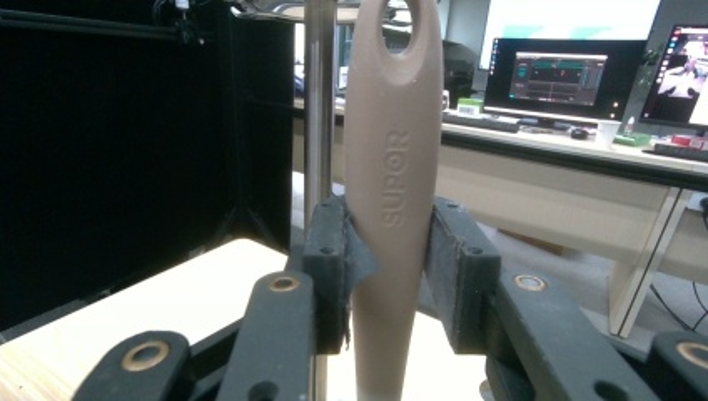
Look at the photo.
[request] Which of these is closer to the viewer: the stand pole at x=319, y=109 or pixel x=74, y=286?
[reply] stand pole at x=319, y=109
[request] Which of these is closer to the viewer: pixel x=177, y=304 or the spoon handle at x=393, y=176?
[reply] spoon handle at x=393, y=176
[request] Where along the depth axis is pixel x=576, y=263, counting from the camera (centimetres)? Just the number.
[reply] 205.4
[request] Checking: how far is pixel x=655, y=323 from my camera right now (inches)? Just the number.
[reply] 63.3
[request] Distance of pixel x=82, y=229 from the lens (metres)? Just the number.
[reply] 1.173
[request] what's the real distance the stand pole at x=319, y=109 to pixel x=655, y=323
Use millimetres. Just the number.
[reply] 2037
